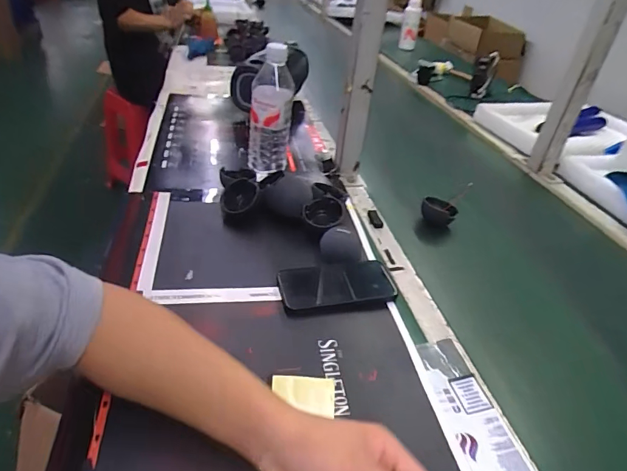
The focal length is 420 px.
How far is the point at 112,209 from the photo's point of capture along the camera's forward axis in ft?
6.32

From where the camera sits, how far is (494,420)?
411 mm

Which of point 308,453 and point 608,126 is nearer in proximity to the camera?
point 308,453

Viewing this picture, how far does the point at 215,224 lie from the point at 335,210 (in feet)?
0.61

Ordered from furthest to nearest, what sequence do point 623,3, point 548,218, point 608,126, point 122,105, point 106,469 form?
point 122,105 > point 608,126 > point 548,218 > point 623,3 > point 106,469

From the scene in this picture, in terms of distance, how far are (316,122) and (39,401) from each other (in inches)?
32.58

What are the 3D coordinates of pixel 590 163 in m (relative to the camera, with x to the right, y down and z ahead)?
(0.584, -0.150, 0.889)

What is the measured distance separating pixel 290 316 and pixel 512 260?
38.6 centimetres

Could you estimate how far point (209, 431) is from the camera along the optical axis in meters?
0.34

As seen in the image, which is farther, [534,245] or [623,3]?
[534,245]

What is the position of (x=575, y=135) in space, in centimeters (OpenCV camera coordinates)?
(65.1, -24.9, 105.2)

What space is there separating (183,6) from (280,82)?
4.086 ft

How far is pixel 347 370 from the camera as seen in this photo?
45.2 centimetres

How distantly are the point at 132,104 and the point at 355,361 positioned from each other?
165.1 cm

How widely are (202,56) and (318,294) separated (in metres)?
1.10

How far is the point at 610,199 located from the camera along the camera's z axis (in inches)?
31.31

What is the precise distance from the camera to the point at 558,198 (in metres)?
0.87

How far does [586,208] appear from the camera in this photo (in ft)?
2.62

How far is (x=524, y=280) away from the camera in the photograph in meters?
0.66

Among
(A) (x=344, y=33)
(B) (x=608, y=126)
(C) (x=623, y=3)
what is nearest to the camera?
(C) (x=623, y=3)

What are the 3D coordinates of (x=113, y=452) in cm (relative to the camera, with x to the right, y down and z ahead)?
(-17.1, 18.5, 36.1)

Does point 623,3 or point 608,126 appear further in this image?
point 608,126

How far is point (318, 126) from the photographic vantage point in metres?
1.00
